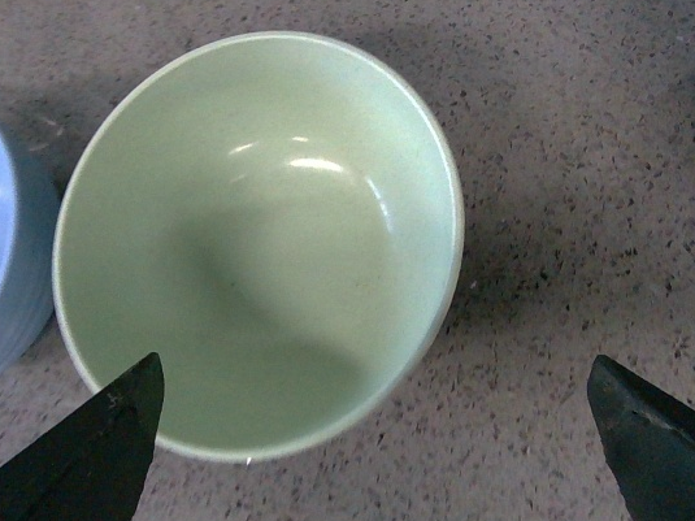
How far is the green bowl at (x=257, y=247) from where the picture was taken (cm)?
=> 21.1 centimetres
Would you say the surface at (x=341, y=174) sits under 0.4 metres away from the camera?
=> yes
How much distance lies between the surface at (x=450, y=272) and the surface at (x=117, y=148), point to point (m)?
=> 0.120 metres
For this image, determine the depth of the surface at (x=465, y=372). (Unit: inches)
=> 7.2 inches
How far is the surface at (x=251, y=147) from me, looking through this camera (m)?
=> 0.199 metres
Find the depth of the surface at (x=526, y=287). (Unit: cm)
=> 18.5 centimetres
